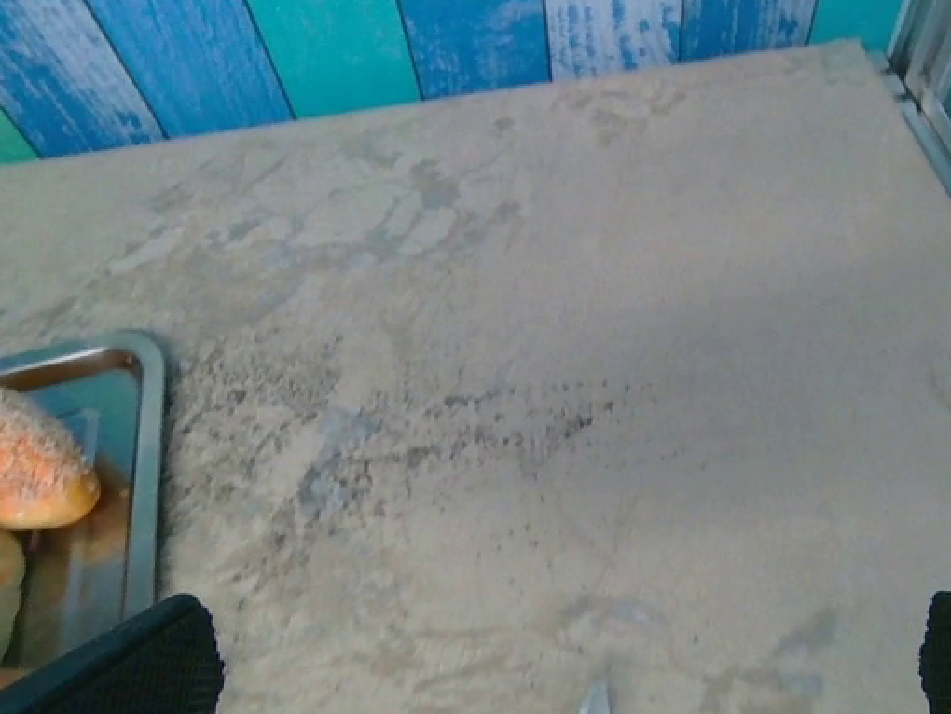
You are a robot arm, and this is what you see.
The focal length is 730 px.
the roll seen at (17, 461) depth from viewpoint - 13.1 in.
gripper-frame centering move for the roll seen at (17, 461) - 9.9 in to the left, then 4.5 in down.
